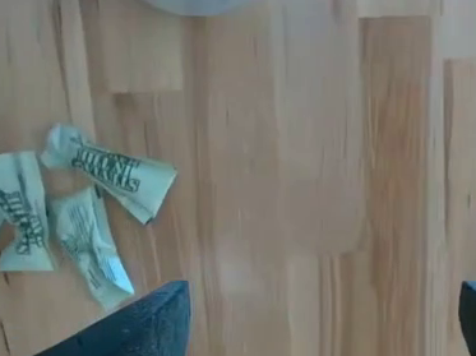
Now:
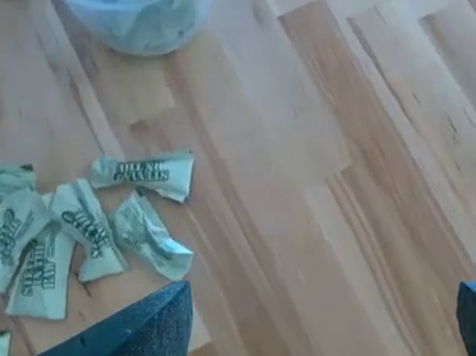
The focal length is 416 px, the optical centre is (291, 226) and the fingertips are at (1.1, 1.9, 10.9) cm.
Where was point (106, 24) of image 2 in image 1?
out of view
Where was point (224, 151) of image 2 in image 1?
[216, 175]
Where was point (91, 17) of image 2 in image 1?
out of view
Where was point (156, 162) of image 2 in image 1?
[129, 164]
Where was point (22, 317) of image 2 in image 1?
out of view
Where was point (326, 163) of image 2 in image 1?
[328, 238]
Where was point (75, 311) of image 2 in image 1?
out of view
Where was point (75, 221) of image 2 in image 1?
[7, 205]
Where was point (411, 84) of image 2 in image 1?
[472, 184]
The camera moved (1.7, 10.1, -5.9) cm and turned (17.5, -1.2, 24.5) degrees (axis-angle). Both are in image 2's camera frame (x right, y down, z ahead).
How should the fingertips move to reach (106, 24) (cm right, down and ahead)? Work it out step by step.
In image 1: out of view, so can't triangulate
Depth ≈ 23.5 cm
Right of the camera ≈ -10.6 cm
Down from the camera ≈ -11.5 cm
Offset = (right, down, depth) - fingertips = (-10.6, -11.5, 23.5) - (1.1, 1.9, 10.9) = (-11.7, -13.4, 12.6) cm
Would the fingertips close on that exact spot? no
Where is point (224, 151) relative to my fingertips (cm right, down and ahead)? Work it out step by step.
In image 1: (216, 175)
Lens distortion: small
Without the rotation = (216, 175) rotated by (-17.5, 1.2, -24.5) degrees = (236, 334)
Disparity in y = 334 - 151 = 183 px
Pixels from centre = 334 - 226 = 108 px
Depth = (focal length * move down - pixels from centre * move ahead) / disparity = (416 * 10.1 - 108 * (-5.9)) / 183 = (4201.6 - (-637.2)) / 183 = 4838.8 / 183 = 26.4 cm
Right of the camera = (x - centre x) * depth / focal length = (224 - 291) * 26.4 / 416 = -4.3 cm
Down from the camera = (y - centre y) * depth / focal length = (151 - 226) * 26.4 / 416 = -4.8 cm
Offset = (right, down, depth) - fingertips = (-4.3, -4.8, 26.4) - (1.1, 1.9, 10.9) = (-5.4, -6.7, 15.5) cm
Would the fingertips close on that exact spot? no
